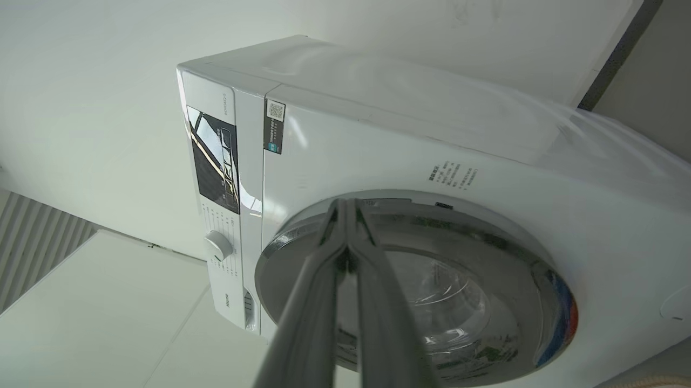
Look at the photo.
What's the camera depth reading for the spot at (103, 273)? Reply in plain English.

It's about 1.395 m away.

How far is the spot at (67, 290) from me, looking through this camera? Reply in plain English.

It's about 1.279 m away.

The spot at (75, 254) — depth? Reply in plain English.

Around 1.451 m.

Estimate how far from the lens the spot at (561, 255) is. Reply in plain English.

It's 0.339 m away.

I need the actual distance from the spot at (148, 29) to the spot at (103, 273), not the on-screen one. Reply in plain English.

About 1.285 m.

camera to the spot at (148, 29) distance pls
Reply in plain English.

The spot at (148, 29) sits about 0.879 m away.

